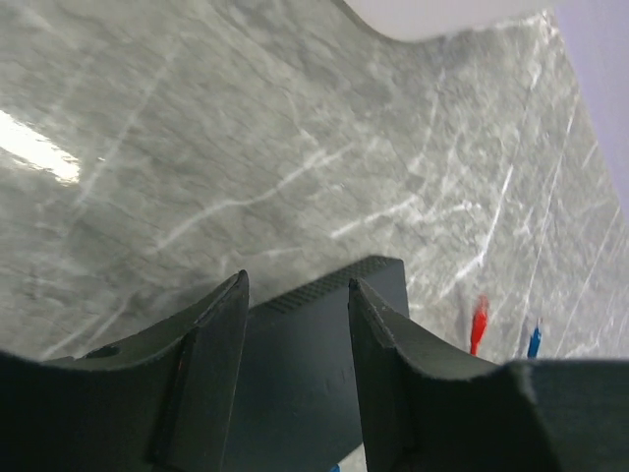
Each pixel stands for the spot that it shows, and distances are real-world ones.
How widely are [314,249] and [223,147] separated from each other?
7.7 cm

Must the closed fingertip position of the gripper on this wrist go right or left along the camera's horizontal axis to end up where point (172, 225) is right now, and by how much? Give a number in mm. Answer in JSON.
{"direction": "left", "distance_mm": 57}

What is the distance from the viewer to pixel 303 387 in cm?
19.4

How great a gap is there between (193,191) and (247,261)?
0.045 meters

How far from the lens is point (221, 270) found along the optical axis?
18.9cm

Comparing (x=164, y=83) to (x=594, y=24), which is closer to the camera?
(x=164, y=83)

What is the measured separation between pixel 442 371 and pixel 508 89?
35.5 cm

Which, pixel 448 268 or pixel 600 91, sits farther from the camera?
pixel 600 91

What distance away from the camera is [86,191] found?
0.151 m

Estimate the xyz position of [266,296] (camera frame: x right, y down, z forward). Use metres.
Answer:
(-0.025, 0.031, 0.206)

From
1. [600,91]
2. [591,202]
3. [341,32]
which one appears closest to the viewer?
[341,32]

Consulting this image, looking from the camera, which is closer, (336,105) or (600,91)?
(336,105)

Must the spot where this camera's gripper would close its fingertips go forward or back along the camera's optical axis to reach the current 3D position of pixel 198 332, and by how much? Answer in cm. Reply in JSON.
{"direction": "back", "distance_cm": 6.1}

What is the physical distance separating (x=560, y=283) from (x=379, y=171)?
34.5cm

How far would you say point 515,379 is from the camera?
1.35 inches

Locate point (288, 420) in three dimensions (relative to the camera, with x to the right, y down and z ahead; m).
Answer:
(-0.012, 0.090, 0.190)

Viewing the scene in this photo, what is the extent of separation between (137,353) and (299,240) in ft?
0.479

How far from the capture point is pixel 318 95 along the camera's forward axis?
0.707 feet

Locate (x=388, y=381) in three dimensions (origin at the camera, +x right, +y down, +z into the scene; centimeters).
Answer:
(1.4, 2.7, 7.2)

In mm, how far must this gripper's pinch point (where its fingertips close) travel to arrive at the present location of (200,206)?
65

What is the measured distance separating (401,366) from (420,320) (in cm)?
23.7

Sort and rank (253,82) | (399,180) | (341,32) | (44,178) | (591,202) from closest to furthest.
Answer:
(44,178), (253,82), (341,32), (399,180), (591,202)

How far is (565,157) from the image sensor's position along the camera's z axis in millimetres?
434

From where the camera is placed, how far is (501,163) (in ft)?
1.138

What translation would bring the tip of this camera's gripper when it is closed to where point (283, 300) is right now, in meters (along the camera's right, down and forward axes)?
(-0.010, 0.015, 0.053)

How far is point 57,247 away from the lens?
0.480ft

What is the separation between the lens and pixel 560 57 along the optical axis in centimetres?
40.3
